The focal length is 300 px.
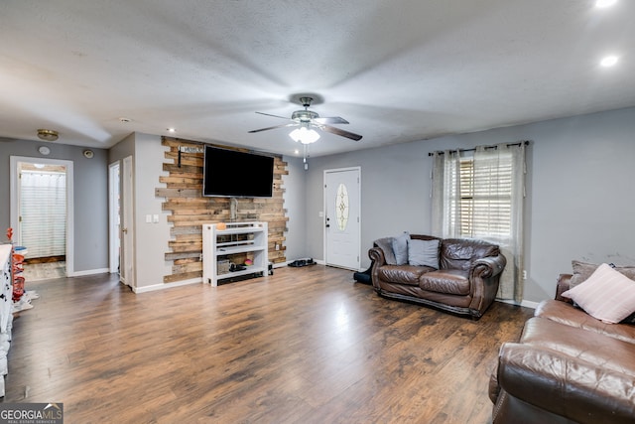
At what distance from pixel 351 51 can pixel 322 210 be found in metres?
4.67

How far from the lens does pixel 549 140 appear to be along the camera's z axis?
12.6ft

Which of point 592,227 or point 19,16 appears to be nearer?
point 19,16

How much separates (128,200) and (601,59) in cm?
582

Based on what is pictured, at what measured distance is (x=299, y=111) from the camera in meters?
3.16

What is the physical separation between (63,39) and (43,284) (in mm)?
4825

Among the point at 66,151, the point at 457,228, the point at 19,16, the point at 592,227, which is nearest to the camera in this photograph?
the point at 19,16

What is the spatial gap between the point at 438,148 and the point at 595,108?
1.90m

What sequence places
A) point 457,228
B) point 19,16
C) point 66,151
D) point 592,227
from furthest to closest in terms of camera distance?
point 66,151 → point 457,228 → point 592,227 → point 19,16

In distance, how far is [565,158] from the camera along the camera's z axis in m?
3.74

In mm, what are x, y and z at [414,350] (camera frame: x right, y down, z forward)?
(899, 1281, 2791)

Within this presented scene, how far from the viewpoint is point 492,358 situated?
2648 millimetres

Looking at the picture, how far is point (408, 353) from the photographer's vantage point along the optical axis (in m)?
2.71

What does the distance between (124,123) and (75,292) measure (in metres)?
2.68

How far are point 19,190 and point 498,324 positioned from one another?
7.53 metres

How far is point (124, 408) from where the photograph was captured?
6.48 ft

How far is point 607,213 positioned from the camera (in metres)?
3.48

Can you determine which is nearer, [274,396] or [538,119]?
[274,396]

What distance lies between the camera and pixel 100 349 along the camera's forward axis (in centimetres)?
278

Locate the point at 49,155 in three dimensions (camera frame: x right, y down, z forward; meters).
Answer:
(-4.75, -1.00, 5.32)

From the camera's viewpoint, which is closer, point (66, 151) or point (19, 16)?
point (19, 16)

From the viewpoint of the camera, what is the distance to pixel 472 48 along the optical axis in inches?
82.6

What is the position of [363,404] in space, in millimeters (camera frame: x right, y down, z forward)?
(311, 1297, 2025)
